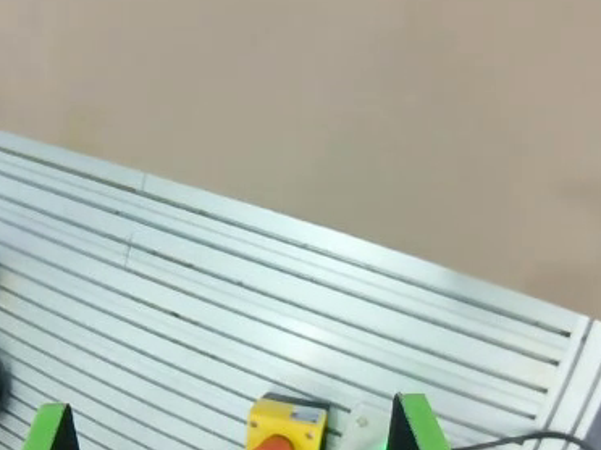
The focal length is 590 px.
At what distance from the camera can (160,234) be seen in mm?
630

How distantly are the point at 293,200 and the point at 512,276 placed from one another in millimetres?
172

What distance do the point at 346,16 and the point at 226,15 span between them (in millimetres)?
95

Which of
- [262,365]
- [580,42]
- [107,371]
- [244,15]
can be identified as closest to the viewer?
[580,42]

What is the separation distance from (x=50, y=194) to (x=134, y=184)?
0.401 feet

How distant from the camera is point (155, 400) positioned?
65.8 cm

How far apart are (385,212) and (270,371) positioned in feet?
0.874

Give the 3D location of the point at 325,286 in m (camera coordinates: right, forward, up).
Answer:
(0.026, 0.586, -0.061)

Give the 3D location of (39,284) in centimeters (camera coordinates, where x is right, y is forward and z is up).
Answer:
(-32.7, 68.7, -7.5)

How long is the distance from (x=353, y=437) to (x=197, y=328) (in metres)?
0.206

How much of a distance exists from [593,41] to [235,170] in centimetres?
28.7

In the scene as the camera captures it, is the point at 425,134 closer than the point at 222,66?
Yes

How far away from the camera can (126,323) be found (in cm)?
65.6

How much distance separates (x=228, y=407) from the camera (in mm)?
631

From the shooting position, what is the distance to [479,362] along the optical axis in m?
0.552

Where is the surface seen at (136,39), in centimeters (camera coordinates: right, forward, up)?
(-13.4, 46.2, 15.7)

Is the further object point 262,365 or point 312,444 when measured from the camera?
point 262,365

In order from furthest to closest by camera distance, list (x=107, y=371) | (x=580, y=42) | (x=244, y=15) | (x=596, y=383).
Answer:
(x=107, y=371) → (x=596, y=383) → (x=244, y=15) → (x=580, y=42)

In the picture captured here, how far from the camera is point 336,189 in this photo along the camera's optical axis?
1.420 ft

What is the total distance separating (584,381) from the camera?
1.720 feet

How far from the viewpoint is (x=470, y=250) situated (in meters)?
0.411

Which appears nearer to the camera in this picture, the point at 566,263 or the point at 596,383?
the point at 566,263

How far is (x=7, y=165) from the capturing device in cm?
68.2
